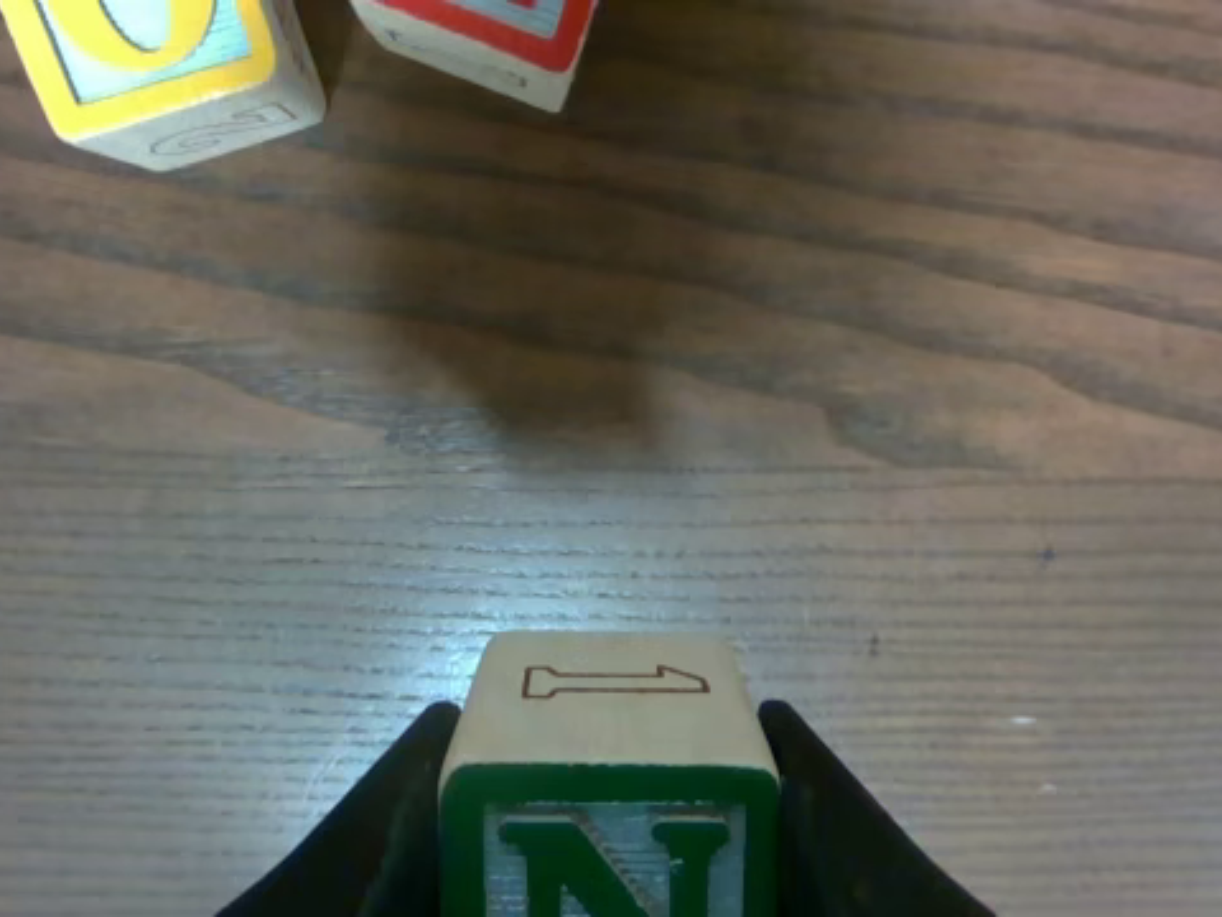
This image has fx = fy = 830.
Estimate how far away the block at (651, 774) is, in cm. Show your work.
True span ≈ 2.9 cm
Edges: (441, 774), (777, 774)
Apparent span = 777 - 441 = 336 px
Distance from the camera = focal length * true span / apparent span = 830 * 2.9 / 336 = 7.2 cm
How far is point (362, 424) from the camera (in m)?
0.143
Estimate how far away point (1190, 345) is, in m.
0.156
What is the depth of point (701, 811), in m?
0.071
